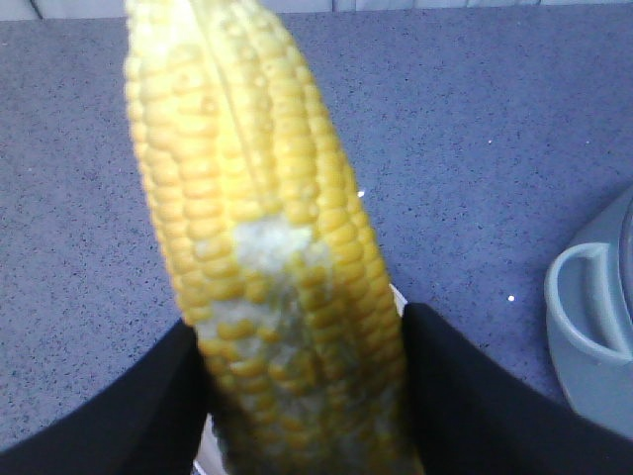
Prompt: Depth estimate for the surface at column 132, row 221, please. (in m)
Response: ~0.463 meters.

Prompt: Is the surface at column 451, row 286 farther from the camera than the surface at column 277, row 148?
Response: Yes.

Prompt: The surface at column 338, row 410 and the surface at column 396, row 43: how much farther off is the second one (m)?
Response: ~0.452 meters.

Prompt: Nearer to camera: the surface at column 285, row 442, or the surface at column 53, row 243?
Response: The surface at column 285, row 442.

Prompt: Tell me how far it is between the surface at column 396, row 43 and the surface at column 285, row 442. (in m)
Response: ~0.524 meters.

